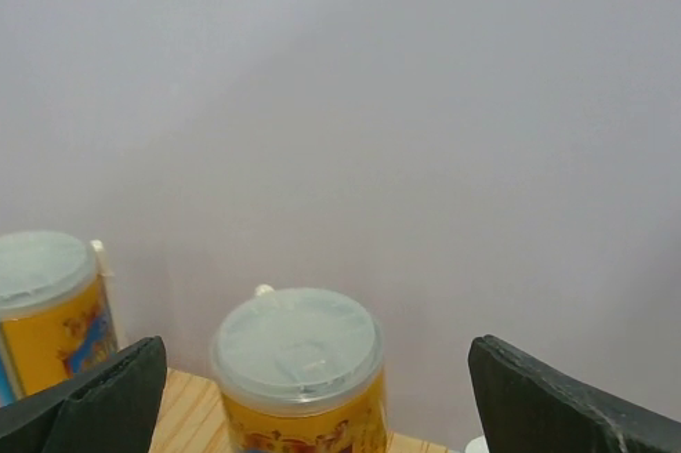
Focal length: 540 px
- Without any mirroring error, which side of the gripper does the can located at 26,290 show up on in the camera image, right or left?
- Left.
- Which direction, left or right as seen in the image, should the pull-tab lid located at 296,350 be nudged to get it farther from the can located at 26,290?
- Right.
